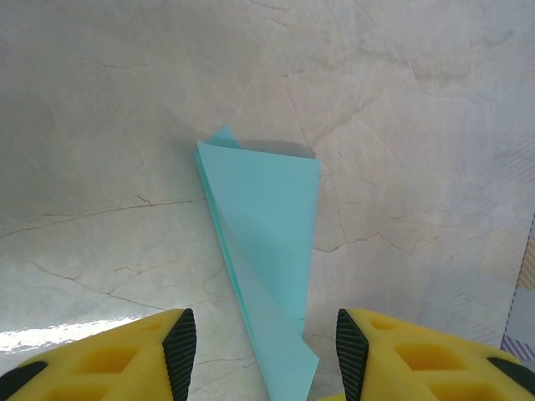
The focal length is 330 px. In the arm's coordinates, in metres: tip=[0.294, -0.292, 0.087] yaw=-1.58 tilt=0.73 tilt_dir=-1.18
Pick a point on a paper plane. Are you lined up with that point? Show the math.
Paper plane: at (267, 226)
Spot straight below the gripper: (166, 259)
Error right in the image ~ 0.056 m
Error up in the image ~ 0.006 m
Image right, in the arm's axes = (cos(yaw), sin(yaw)) = (cos(-1.58), sin(-1.58)) = (-0.009, -1.000)
Image up, in the arm's axes = (-sin(yaw), cos(yaw)) = (1.000, -0.009)
Move = error right * image right + error up * image up = 0.056 * (-0.009, -1.000) + 0.006 * (1.000, -0.009) = (0.005, -0.056) m
Target = tip + move = (0.294, -0.292) + (0.005, -0.056) = (0.299, -0.348) m
Distance to move = sqrt(0.005**2 + (-0.056)**2) = 0.056 m
Lined up (within 0.02 m)? 0.056 >= 0.02, so no
